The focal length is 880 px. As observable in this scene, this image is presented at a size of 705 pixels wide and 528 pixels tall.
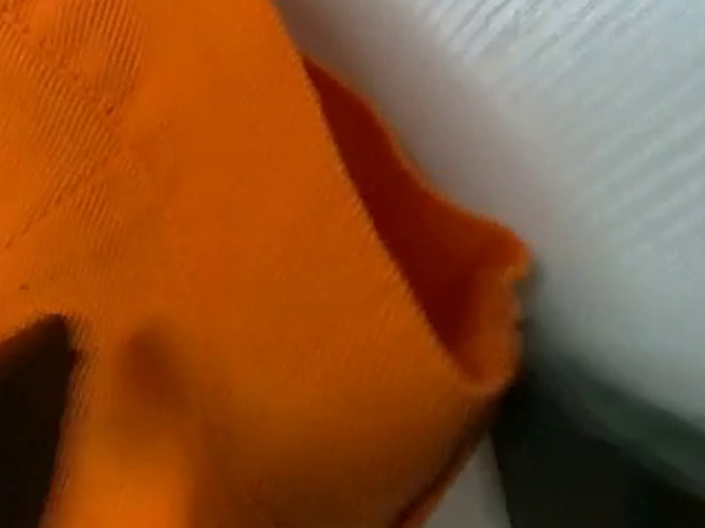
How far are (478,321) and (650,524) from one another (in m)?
0.06

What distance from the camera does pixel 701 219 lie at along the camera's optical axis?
0.13 m

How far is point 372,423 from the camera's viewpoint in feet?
0.42

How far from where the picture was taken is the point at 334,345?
0.422 feet

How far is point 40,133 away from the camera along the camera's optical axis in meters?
0.16

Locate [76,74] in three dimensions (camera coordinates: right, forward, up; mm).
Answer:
(-50, 153, 34)

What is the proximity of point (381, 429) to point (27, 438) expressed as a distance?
0.166 feet

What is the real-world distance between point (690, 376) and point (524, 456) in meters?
0.03

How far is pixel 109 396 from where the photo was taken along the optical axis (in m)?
0.16

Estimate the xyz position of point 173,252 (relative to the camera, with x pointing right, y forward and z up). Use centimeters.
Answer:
(-3.0, 14.7, 0.2)

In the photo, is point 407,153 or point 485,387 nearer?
point 485,387

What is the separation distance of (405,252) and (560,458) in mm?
45

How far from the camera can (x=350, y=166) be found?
0.14 m

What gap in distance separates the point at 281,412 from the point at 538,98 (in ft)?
0.21

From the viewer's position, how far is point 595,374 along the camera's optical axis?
5.62 inches

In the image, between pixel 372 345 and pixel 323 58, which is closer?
pixel 372 345

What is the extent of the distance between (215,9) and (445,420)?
0.07 meters

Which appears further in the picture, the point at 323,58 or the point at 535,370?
the point at 323,58

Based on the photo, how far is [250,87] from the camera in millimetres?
133

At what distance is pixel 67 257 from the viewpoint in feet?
0.52

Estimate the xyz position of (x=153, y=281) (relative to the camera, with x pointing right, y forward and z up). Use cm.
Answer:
(-3.4, 15.0, -0.3)
